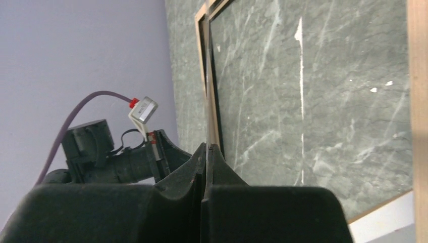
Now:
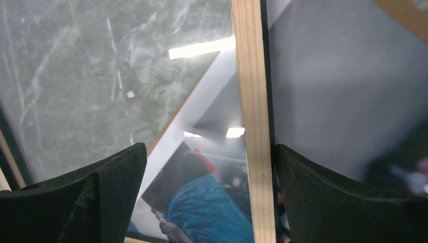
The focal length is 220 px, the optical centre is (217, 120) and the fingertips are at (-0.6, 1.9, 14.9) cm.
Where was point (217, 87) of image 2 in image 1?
[393, 224]
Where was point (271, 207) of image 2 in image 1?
out of view
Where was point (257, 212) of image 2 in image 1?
out of view
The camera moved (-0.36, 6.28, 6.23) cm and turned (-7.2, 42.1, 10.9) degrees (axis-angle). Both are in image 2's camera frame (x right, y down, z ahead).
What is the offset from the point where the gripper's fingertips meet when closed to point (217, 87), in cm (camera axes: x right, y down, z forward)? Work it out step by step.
Match in image 1: (393, 224)
Lens distortion: small
With the camera's turn undone = (393, 224) rotated by (7.2, -42.1, -10.9) degrees = (211, 159)
Parallax in y = 159 − 87 = 72 px
Pixels from centre = 159 − 120 = 39 px
Depth = (focal length × move down − pixels from centre × move ahead) ÷ parallax = (220 × 6.28 − 39 × 6.23) ÷ 72 = (1381.6 − 242.97) ÷ 72 = 1138.63 ÷ 72 = 15.8 cm
Right of the camera = (x − centre x) × depth ÷ focal length = (217 − 217) × 15.8 ÷ 220 = 0.0 cm
Down from the camera = (y − centre y) × depth ÷ focal length = (87 − 120) × 15.8 ÷ 220 = -2.4 cm
Offset = (right, down, depth) − fingertips = (0.0, -2.4, 15.8) − (-0.6, 1.9, 14.9) = (0.6, -4.3, 0.9) cm
Is that point where the fingertips would close? no
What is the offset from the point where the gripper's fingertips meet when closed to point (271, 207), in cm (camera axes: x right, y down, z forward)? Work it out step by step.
Match in image 1: out of view, so can't triangulate
Depth by eye ≈ 15.2 cm
Right of the camera = (x − centre x) × depth ÷ focal length = (271 − 217) × 15.2 ÷ 220 = 3.7 cm
Down from the camera = (y − centre y) × depth ÷ focal length = (207 − 120) × 15.2 ÷ 220 = 6.0 cm
Offset = (right, down, depth) − fingertips = (3.7, 6.0, 15.2) − (-0.6, 1.9, 14.9) = (4.3, 4.1, 0.3) cm
Is that point where the fingertips would close? no
